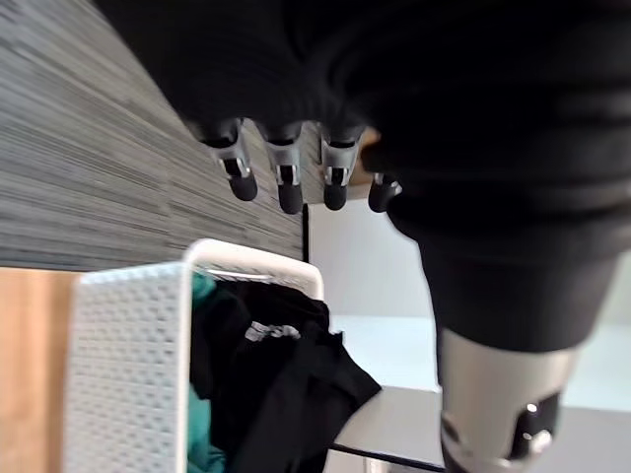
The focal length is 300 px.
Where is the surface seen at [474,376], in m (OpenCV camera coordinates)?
(0.039, 0.034, 0.078)

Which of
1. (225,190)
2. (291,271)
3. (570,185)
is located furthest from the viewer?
(225,190)

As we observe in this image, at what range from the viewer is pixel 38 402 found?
0.20 m

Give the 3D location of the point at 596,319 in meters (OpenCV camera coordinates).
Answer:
(0.056, 0.015, 0.061)

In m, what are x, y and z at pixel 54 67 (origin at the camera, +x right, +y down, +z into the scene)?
(-0.544, -0.364, 0.598)

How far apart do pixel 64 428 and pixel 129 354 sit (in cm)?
8.0

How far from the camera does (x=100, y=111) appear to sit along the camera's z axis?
0.68 metres

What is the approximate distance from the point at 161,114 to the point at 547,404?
998 millimetres

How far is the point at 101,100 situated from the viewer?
0.68 meters

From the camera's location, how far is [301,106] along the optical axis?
0.08 metres

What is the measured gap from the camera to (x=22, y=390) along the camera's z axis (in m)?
0.19

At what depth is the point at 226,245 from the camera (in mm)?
218

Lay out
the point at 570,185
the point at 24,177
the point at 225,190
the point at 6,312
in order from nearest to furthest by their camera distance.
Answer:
the point at 570,185, the point at 6,312, the point at 24,177, the point at 225,190

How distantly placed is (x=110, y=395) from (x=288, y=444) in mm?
185

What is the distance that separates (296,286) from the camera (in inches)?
15.12

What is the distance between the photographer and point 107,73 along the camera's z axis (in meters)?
0.70

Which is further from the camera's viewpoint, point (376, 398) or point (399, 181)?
point (376, 398)

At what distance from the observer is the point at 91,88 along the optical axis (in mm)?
663

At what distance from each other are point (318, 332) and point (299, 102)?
332 mm

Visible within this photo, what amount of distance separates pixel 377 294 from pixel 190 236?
95.0cm

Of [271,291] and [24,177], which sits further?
[24,177]

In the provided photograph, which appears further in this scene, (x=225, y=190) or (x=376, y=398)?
(x=225, y=190)

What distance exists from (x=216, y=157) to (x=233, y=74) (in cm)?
6.5
